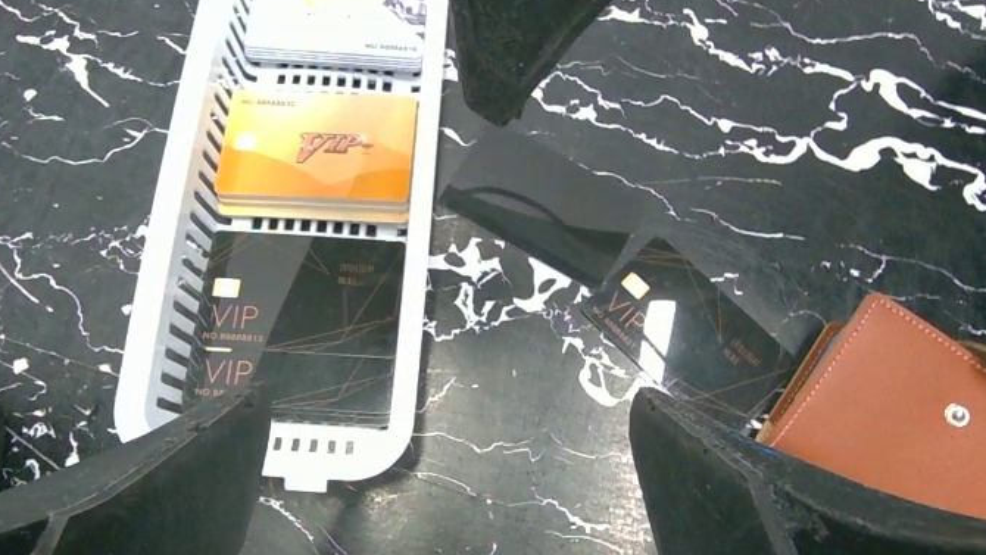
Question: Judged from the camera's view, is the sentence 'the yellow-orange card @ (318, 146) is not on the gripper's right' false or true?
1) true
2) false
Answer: 1) true

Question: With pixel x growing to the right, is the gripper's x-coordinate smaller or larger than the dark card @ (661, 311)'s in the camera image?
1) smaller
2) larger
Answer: 1) smaller

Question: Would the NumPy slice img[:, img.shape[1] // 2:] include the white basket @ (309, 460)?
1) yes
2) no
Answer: 2) no

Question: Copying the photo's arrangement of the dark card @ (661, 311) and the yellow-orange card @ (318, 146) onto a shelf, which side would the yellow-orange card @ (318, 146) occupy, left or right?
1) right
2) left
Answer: 2) left

